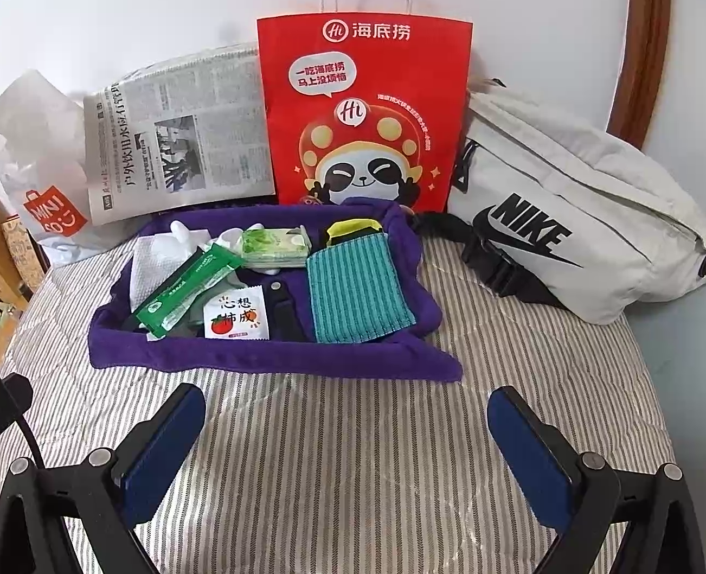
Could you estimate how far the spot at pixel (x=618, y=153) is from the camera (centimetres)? 25.6 cm.
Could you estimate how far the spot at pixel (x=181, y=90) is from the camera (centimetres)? 31.3 cm.
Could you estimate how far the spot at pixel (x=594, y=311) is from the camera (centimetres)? 31.4 cm.
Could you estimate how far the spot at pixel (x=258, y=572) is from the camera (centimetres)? 17.7 cm.
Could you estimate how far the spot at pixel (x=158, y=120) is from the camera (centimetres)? 33.4 cm.
